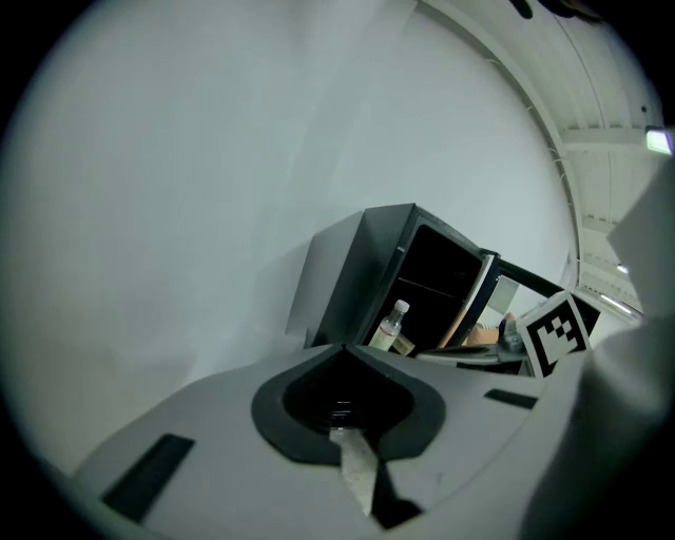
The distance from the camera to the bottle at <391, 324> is 0.46 meters.
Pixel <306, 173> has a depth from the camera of 0.52 meters.
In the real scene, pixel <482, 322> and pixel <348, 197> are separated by 1.47 meters, point to point.
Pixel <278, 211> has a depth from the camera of 0.54 meters.
